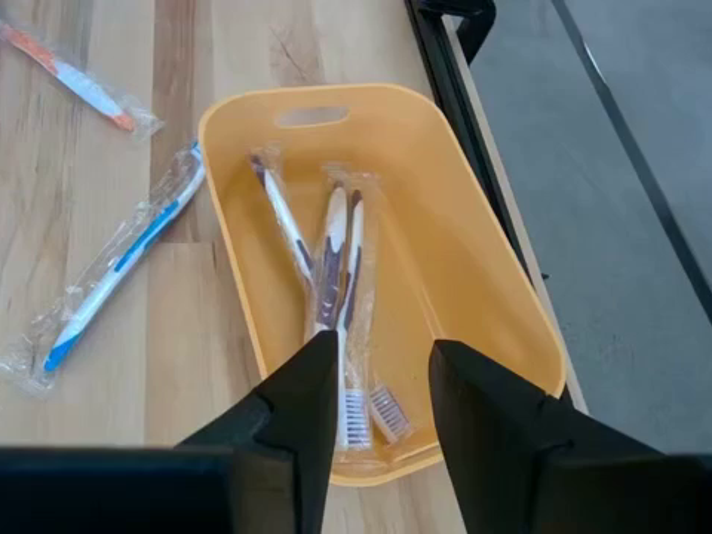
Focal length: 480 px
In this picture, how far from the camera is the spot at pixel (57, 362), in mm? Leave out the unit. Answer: 242
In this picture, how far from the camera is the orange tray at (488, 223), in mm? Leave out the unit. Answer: 268
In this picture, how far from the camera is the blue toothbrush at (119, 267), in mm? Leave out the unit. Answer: 272
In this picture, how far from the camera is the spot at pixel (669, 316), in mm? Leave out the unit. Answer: 1576
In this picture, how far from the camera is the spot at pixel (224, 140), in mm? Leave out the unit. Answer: 265
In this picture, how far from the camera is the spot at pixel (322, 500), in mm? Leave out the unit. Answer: 81
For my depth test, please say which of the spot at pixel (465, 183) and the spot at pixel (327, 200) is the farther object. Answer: spot at pixel (327, 200)
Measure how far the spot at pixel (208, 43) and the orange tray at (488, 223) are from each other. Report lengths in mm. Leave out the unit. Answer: 265
